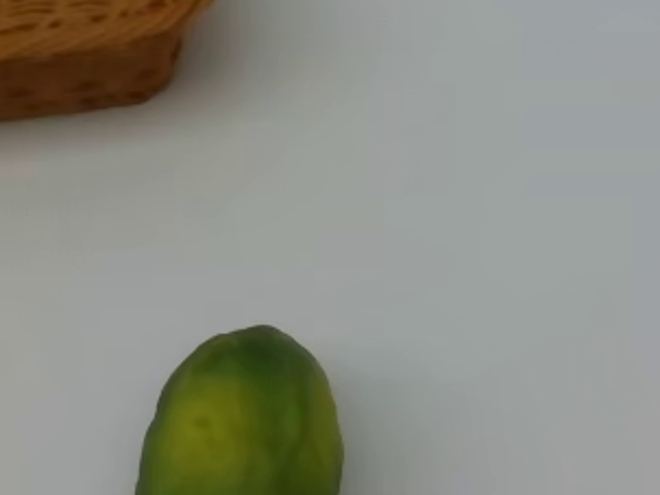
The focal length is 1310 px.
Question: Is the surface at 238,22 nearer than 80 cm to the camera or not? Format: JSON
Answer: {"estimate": true}

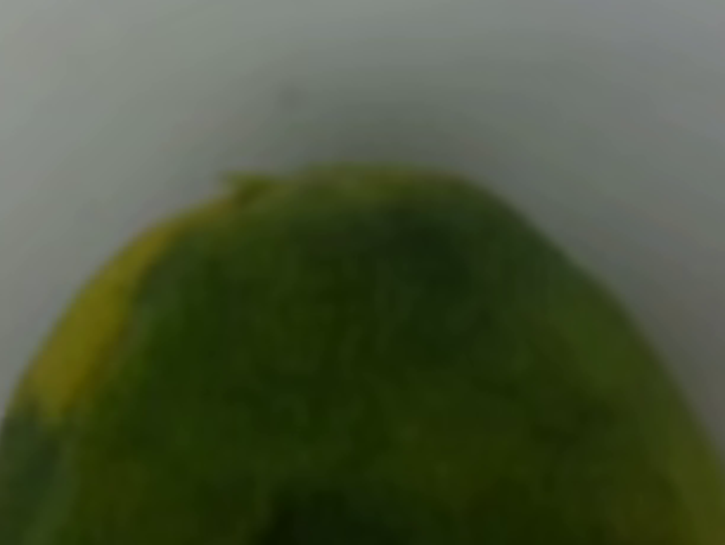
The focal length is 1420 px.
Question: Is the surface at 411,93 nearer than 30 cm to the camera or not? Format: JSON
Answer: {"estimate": true}

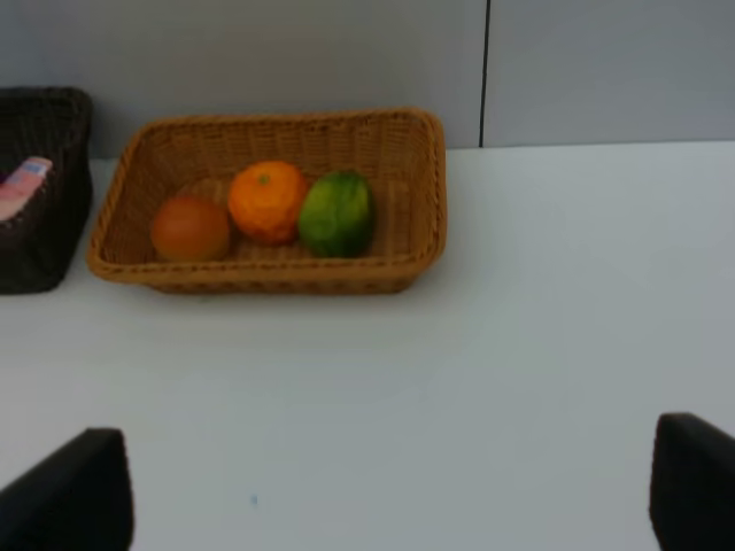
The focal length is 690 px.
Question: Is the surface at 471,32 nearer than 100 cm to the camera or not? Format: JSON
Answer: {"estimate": true}

